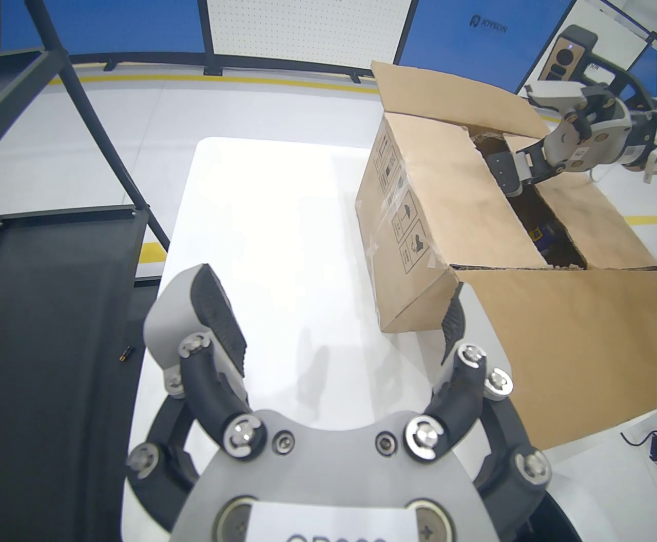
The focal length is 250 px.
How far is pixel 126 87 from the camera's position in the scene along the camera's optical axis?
1.51 metres

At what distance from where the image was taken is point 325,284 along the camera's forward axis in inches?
13.46

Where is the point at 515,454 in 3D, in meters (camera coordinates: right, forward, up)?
(0.050, 0.064, -0.051)

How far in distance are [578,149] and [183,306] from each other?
0.36 metres

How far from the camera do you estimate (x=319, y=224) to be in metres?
0.40

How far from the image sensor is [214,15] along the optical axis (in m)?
1.50

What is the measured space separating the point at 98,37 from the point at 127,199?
1.42m

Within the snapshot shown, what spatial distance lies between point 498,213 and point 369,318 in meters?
0.19

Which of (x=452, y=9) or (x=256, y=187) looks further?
(x=452, y=9)

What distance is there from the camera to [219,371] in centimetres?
7.5

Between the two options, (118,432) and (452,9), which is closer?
(118,432)

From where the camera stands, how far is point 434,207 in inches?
8.75

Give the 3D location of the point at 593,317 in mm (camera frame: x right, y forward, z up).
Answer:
(210, 185, -38)

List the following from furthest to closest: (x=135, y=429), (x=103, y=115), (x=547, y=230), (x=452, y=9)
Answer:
(x=452, y=9) → (x=103, y=115) → (x=547, y=230) → (x=135, y=429)

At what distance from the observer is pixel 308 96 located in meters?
1.83

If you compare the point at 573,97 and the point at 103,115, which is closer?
the point at 573,97

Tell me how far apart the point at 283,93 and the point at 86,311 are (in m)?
1.96

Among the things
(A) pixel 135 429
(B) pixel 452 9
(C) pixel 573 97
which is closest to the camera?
(C) pixel 573 97

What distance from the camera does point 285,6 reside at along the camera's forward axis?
60.81 inches

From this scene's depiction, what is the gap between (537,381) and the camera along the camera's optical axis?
0.494 ft

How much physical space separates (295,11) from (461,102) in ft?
6.69

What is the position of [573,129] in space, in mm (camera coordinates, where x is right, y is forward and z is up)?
(236, 222, 141)

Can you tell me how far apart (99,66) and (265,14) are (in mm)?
1270
